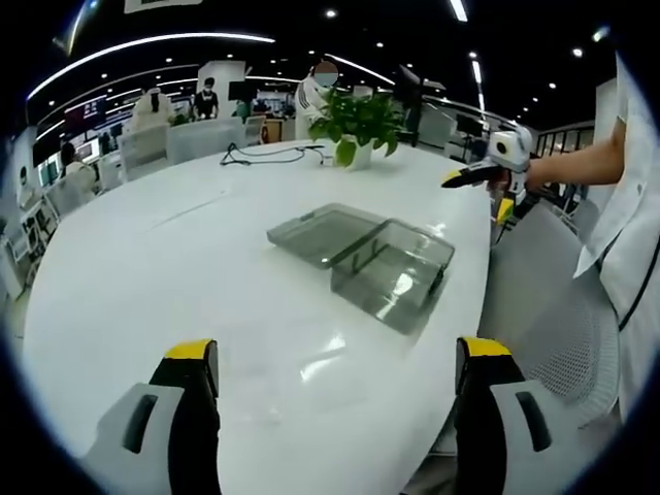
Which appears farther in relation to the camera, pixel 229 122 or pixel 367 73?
pixel 367 73

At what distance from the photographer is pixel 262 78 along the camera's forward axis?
390.2 centimetres

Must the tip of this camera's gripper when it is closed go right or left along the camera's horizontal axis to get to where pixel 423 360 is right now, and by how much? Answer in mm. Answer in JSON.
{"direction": "right", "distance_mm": 89}

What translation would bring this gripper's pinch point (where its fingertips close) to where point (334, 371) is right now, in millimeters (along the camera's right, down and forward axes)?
(-4, 59, 64)

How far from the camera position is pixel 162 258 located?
27.4 cm

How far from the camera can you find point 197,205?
0.43 m

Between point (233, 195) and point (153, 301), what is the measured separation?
0.35 metres

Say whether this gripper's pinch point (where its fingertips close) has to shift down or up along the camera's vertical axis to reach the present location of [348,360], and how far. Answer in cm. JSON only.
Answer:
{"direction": "down", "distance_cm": 5.3}

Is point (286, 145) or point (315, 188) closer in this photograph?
point (315, 188)

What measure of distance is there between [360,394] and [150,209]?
0.60 metres

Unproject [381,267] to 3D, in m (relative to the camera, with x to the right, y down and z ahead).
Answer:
(0.067, 0.031, 0.311)

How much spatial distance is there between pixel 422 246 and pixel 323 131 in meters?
0.55

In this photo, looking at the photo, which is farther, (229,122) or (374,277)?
(229,122)

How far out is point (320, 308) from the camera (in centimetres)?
24.3

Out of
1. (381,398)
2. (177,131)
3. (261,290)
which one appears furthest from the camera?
(177,131)

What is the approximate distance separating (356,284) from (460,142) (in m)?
5.41

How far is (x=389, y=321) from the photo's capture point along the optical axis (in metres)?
0.23

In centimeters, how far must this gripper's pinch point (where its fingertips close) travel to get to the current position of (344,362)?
9.1

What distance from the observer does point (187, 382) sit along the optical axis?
56 mm

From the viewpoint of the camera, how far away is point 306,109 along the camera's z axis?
4.316 feet

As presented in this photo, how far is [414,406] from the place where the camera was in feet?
0.49

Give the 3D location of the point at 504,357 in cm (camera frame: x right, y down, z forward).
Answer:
(7.8, 5.1, 6.7)

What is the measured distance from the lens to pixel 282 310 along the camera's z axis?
23.4 centimetres

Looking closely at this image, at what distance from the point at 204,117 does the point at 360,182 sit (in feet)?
12.15

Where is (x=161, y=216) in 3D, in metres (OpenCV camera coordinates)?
(-0.403, -0.070, 0.383)

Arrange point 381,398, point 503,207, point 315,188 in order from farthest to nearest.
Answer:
point 315,188 > point 503,207 > point 381,398

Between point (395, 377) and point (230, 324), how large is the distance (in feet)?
0.59
